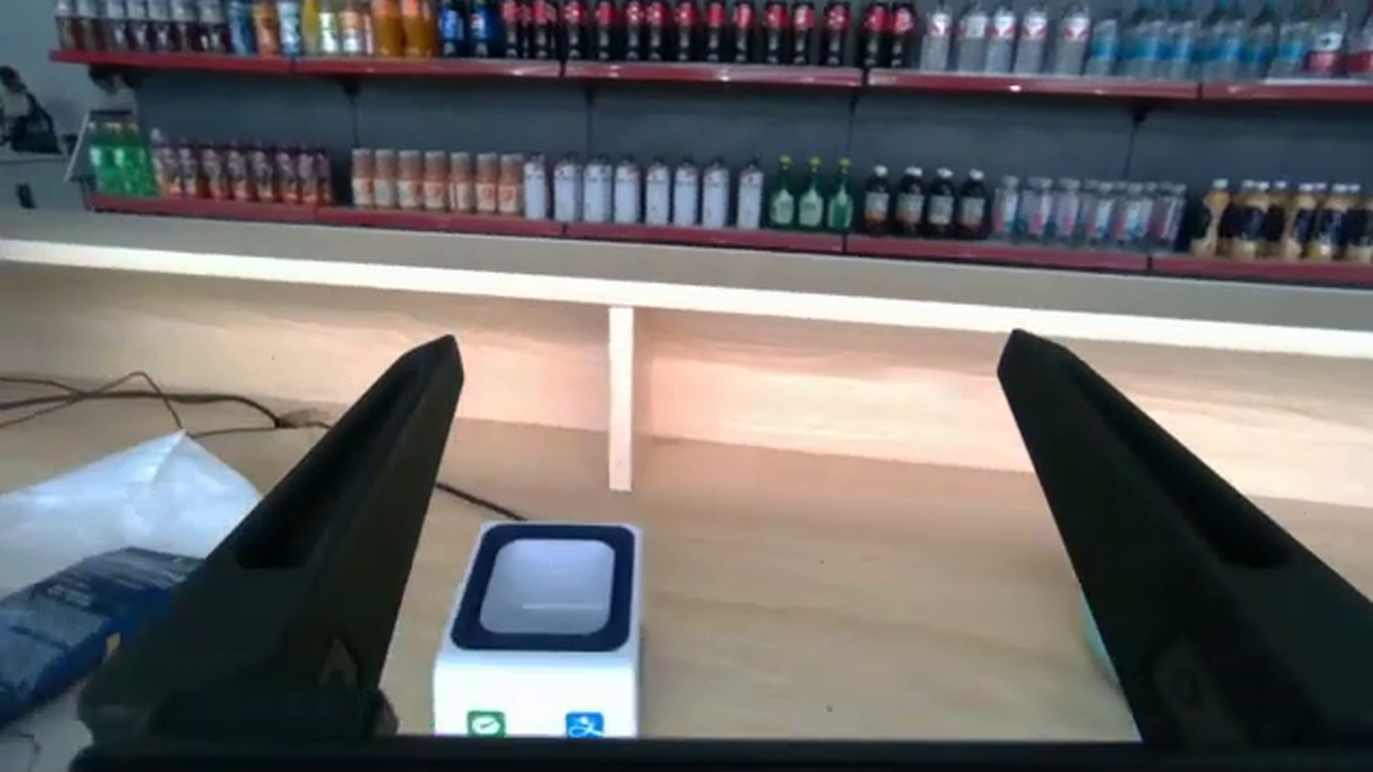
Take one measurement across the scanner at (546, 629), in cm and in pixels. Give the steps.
Physical span ~ 7.6 cm
Edges: (447, 629), (638, 629)
Apparent span = 638 - 447 = 191 px
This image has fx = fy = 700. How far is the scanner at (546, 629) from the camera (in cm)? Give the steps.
Depth = focal length * physical span / apparent span = 700 * 7.6 / 191 = 27.9 cm
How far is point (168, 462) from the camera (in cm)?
42.7
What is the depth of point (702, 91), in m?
2.026
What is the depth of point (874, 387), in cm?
62.7
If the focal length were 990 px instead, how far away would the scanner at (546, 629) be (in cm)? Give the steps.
Depth = focal length * physical span / apparent span = 990 * 7.6 / 191 = 39.4 cm
